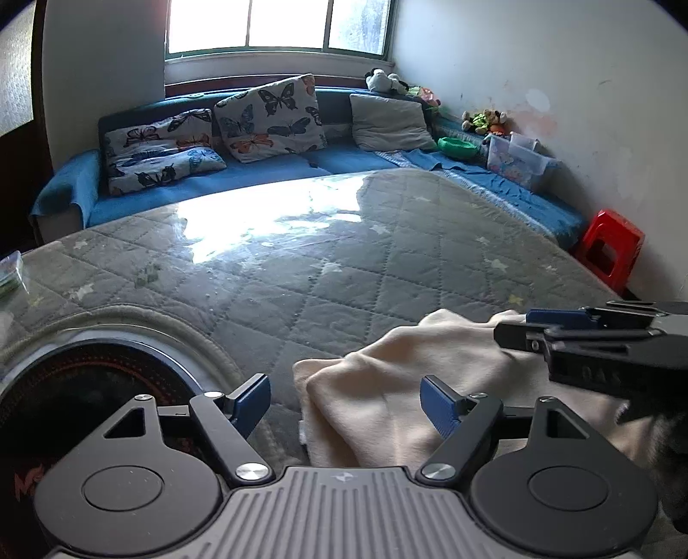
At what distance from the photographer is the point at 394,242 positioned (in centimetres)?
35.1

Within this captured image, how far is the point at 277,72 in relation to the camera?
2058 millimetres

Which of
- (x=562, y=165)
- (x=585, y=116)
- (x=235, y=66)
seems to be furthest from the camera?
(x=235, y=66)

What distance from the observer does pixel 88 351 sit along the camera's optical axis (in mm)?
197

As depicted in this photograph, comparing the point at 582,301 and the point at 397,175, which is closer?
the point at 582,301

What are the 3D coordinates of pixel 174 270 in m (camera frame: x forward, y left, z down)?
(0.279, 0.167, -0.031)

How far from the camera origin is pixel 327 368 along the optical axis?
0.602 ft

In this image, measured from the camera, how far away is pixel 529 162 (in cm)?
156.7

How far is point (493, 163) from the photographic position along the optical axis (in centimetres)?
178.5

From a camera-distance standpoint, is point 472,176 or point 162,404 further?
point 472,176

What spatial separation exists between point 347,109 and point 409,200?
182.6cm

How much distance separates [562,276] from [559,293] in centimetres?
4.9

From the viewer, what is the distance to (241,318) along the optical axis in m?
0.243

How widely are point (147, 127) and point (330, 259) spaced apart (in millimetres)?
1646

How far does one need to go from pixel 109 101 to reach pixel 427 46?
2514mm

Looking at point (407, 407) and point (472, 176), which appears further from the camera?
point (472, 176)

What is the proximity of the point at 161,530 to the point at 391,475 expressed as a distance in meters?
0.046

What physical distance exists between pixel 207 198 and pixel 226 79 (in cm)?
197.2

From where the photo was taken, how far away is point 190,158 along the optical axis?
129.8 cm

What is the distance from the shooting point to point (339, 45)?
2260 mm

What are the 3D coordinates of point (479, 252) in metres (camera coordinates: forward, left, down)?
(0.360, -0.160, -0.060)

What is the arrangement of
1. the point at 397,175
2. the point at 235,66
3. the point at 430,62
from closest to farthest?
the point at 397,175 < the point at 235,66 < the point at 430,62

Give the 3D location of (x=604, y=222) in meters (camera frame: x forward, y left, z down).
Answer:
(1.212, -1.332, -0.409)
